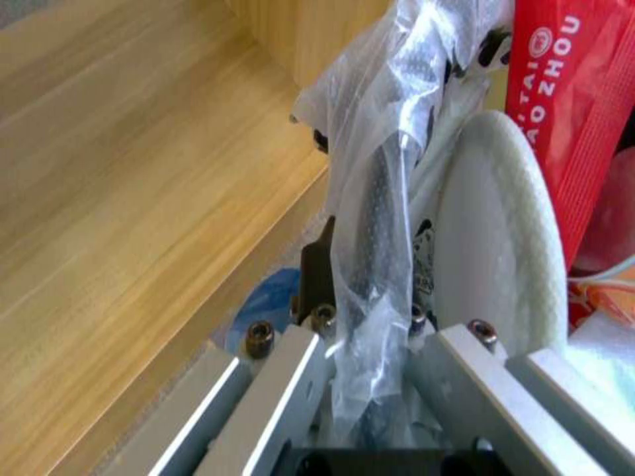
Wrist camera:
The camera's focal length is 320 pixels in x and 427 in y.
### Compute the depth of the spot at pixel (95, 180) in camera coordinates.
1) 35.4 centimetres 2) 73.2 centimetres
1)

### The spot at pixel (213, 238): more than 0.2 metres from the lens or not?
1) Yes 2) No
1)

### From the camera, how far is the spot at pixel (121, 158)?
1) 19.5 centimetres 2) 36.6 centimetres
2)

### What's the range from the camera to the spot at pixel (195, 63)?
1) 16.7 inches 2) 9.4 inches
1)

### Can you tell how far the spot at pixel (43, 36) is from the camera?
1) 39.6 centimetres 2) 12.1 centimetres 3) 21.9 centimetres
1)

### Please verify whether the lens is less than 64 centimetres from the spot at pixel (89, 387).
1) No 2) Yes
2)

